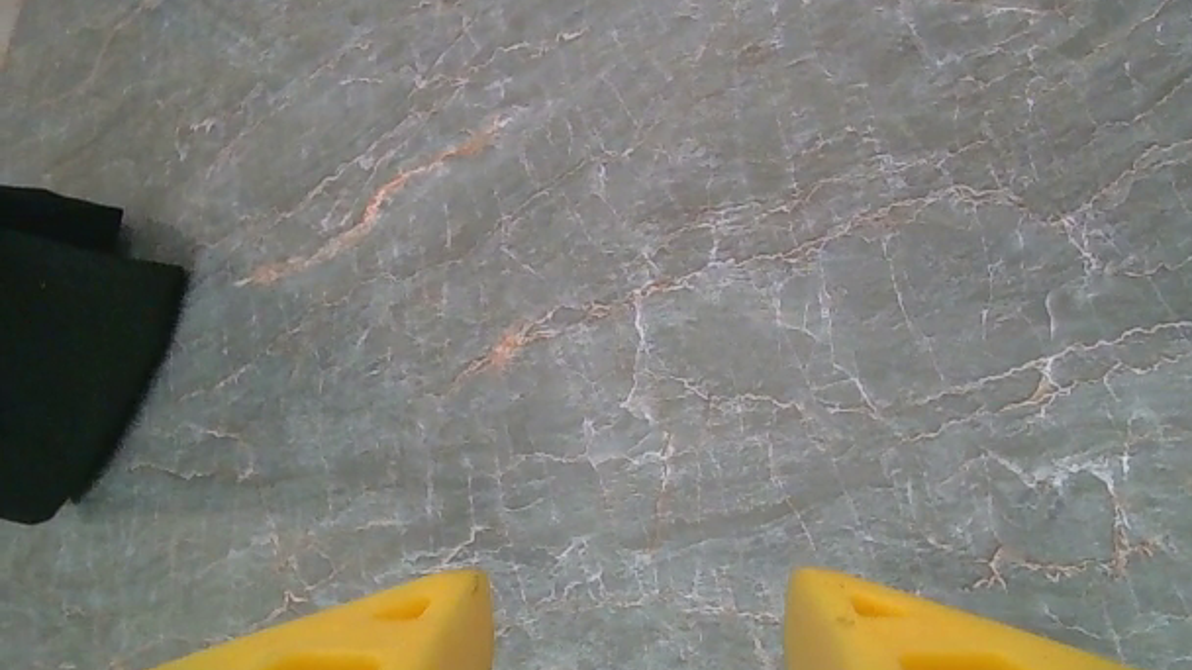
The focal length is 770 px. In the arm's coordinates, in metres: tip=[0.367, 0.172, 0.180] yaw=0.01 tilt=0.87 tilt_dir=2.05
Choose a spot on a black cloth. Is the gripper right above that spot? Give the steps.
Black cloth: pixel (89, 314)
Going straight down, the gripper lands at: (890, 569)
Offset right in the picture ≈ -0.395 m
Offset up in the picture ≈ 0.125 m
Picture right, in the arm's axes = (cos(yaw), sin(yaw)) = (cos(0.01), sin(0.01)) = (1.000, 0.010)
Picture up, in the arm's axes = (-sin(yaw), cos(yaw)) = (-0.010, 1.000)
Move = offset right × picture right + offset up × picture up = -0.395 × (1.000, 0.010) + 0.125 × (-0.010, 1.000) = (-0.396, 0.121) m
New position = tip + move = (0.367, 0.172) + (-0.396, 0.121) = (-0.029, 0.293) m
Distance to move = √((-0.396)² + 0.121²) = 0.414 m
Lined up (within 0.02 m)? 0.414 ≥ 0.02, so no
